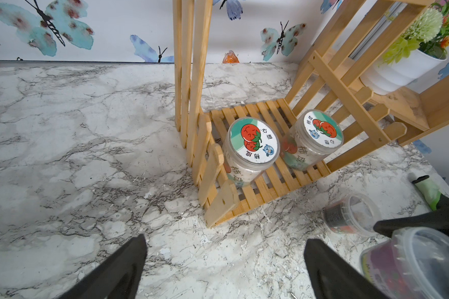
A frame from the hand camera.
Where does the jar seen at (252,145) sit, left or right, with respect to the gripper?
Right
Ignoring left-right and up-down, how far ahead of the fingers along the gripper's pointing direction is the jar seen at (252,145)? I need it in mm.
164 mm
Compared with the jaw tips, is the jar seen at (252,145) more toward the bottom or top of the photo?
Top
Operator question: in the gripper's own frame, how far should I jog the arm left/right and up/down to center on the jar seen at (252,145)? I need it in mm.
40 mm to the right / 21 mm down
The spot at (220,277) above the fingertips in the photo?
No
